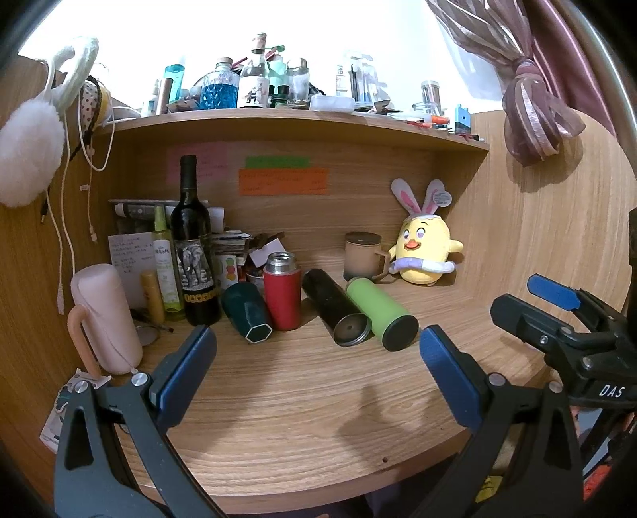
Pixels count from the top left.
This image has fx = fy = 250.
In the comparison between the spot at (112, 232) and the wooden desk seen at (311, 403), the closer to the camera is the wooden desk seen at (311, 403).
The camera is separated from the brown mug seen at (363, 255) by fifty-six centimetres.
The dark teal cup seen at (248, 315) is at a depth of thirty-six centimetres.
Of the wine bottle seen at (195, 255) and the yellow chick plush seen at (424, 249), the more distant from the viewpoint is the yellow chick plush.
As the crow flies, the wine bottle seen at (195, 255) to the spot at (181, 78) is thirty-six centimetres.
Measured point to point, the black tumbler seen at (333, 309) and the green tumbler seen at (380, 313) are eight centimetres apart.
